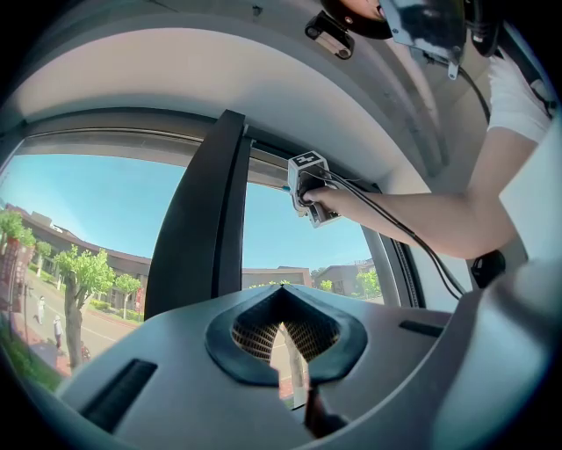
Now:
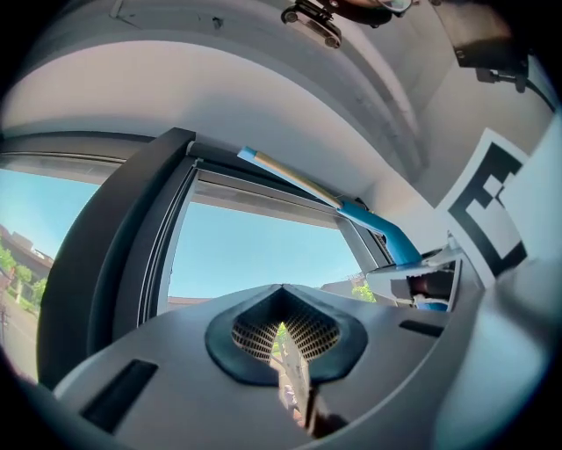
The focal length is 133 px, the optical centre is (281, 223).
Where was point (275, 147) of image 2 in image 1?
[309, 132]
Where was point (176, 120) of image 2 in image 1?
[228, 103]
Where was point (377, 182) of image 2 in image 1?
[393, 171]
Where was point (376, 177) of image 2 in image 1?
[393, 167]
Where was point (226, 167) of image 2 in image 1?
[273, 148]
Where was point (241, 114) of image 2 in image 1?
[284, 104]
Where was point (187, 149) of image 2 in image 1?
[244, 132]
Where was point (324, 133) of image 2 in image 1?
[351, 124]
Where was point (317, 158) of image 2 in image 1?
[343, 145]
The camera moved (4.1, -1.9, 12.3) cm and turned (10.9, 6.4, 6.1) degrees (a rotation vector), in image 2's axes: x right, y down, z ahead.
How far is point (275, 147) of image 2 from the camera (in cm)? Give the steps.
Match in image 1: (309, 132)
Lens distortion: too large to triangulate
Depth ≈ 39.7 cm
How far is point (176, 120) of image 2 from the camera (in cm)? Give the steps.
Match in image 1: (228, 103)
Lens distortion: too large to triangulate
Depth ≈ 25.3 cm
